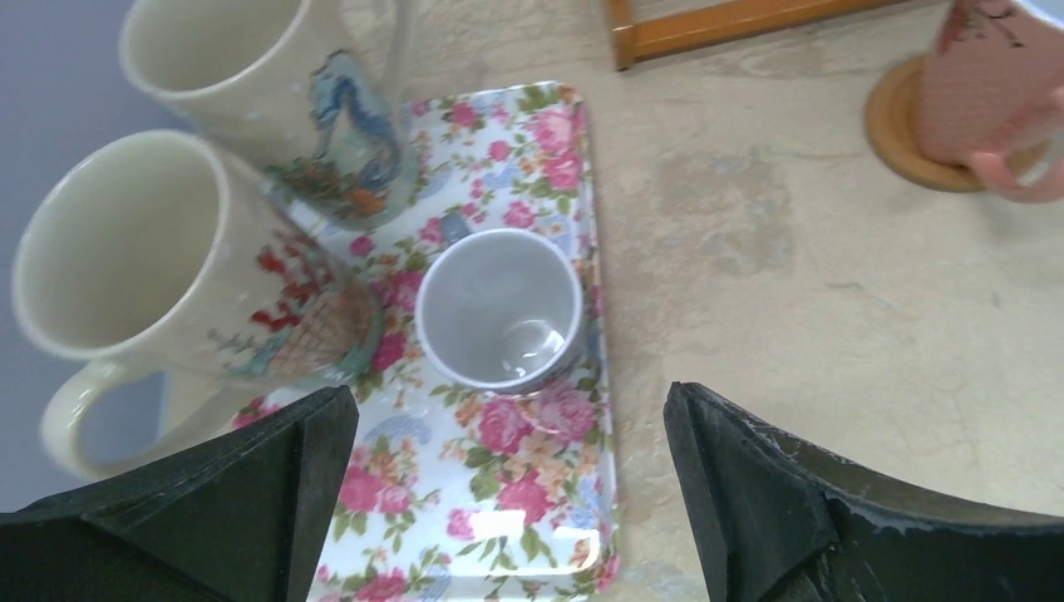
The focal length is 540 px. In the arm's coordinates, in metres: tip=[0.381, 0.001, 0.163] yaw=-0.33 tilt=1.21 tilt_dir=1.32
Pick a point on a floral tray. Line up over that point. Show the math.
Floral tray: at (502, 483)
Going straight down, the gripper lands at: (577, 453)
Gap right in the image: about -0.040 m
Gap up in the image: about -0.014 m
Image right, in the arm's axes = (cos(yaw), sin(yaw)) = (cos(-0.33), sin(-0.33)) = (0.946, -0.324)
Image up, in the arm's axes = (-sin(yaw), cos(yaw)) = (0.324, 0.946)
Move = gap right * image right + gap up * image up = -0.040 * (0.946, -0.324) + (-0.014) * (0.324, 0.946) = (-0.042, 0.000) m
Goal = tip + move = (0.381, 0.001) + (-0.042, 0.000) = (0.339, 0.001) m
Distance to move = sqrt((-0.042)^2 + 0.000^2) = 0.042 m
Already lined up (within 0.02 m)? 0.042 >= 0.02, so no
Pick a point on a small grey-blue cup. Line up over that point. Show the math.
Small grey-blue cup: at (500, 314)
Going straight down, the gripper lands at: (577, 453)
Gap right in the image: about -0.037 m
Gap up in the image: about 0.070 m
Image right, in the arm's axes = (cos(yaw), sin(yaw)) = (cos(-0.33), sin(-0.33)) = (0.946, -0.324)
Image up, in the arm's axes = (-sin(yaw), cos(yaw)) = (0.324, 0.946)
Move = gap right * image right + gap up * image up = -0.037 * (0.946, -0.324) + 0.070 * (0.324, 0.946) = (-0.012, 0.078) m
Goal = tip + move = (0.381, 0.001) + (-0.012, 0.078) = (0.369, 0.079) m
Distance to move = sqrt((-0.012)^2 + 0.078^2) = 0.079 m
Already lined up (within 0.02 m)? 0.079 >= 0.02, so no
